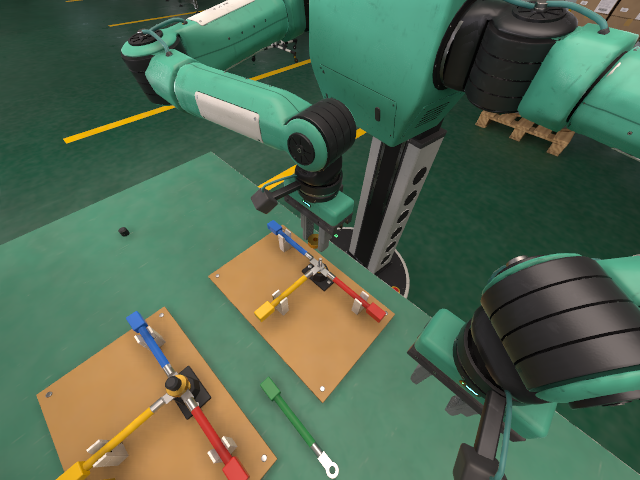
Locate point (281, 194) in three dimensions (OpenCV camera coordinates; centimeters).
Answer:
(-5.2, -6.1, 35.8)

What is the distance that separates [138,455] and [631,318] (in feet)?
1.890

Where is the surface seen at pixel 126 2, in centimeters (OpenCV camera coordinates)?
(-396.3, -486.4, 546.1)

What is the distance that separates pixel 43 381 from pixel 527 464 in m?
0.808

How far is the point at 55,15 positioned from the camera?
470.4 centimetres

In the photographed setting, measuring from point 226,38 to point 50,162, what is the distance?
2.614 m

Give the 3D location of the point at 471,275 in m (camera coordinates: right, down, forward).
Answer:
(0.931, 0.218, 1.638)

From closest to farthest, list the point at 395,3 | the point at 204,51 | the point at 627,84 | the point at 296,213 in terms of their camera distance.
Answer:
the point at 627,84 → the point at 395,3 → the point at 204,51 → the point at 296,213

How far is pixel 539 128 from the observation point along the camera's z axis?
8.332ft

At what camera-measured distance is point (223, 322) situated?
536 mm

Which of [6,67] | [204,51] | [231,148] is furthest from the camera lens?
[6,67]

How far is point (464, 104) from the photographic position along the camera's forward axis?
311.6 centimetres

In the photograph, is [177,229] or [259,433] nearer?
[259,433]

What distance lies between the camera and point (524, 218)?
1.968m

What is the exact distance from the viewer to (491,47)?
368mm

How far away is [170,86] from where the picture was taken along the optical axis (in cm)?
40.4

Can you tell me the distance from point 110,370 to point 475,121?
3491mm

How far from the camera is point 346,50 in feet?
1.751

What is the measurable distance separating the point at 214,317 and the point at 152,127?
2.732m

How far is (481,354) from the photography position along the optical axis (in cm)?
20.6

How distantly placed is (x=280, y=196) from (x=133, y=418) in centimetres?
42.7

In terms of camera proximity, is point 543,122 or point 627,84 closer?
point 627,84

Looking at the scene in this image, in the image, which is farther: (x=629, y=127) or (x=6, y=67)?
(x=6, y=67)
